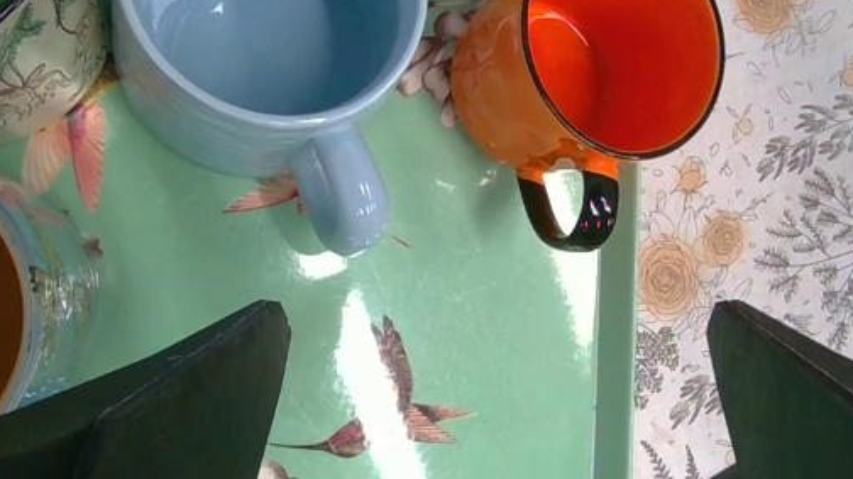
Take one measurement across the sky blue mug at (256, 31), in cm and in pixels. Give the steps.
Physical span ≈ 8.3 cm
Opposite edges: (115, 6), (408, 59)
Apparent span = √((408 − 115)² + (59 − 6)²) = 298 px
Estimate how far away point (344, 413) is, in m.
0.30
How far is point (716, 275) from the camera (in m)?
0.39
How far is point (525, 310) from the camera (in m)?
0.34
